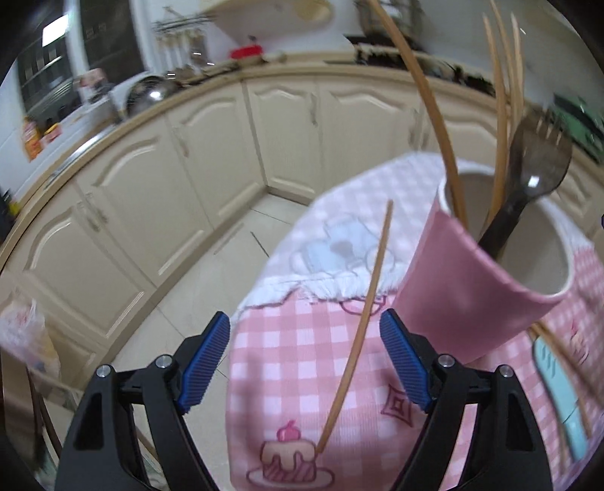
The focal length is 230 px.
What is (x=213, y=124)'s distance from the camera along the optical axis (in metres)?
0.864

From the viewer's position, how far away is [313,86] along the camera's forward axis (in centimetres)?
73.7

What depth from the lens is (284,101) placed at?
856 mm

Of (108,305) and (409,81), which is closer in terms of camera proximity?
(409,81)

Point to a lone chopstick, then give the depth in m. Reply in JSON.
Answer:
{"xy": [361, 333], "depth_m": 0.154}

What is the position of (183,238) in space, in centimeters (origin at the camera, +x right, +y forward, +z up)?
(-57.3, 99.5, 6.9)

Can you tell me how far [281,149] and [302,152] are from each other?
0.425 feet

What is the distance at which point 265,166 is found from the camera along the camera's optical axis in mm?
1251

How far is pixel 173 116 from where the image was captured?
0.685 m

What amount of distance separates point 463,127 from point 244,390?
2.784 ft

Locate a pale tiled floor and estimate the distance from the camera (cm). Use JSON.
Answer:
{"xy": [211, 272], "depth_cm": 108.4}

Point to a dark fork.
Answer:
(529, 188)

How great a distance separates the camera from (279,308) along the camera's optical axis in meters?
0.173

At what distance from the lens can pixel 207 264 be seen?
1121 millimetres

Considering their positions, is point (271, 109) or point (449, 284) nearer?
point (449, 284)

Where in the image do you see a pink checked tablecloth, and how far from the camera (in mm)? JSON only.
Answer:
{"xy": [286, 362], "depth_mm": 146}

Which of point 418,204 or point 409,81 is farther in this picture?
point 409,81

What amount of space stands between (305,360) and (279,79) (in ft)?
3.374

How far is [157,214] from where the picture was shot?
82.4cm

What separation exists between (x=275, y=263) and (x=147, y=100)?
41.16 inches

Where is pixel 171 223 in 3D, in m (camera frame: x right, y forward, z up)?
(-0.588, 0.909, 0.129)

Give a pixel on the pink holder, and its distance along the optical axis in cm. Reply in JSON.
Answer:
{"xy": [487, 279], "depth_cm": 5.9}
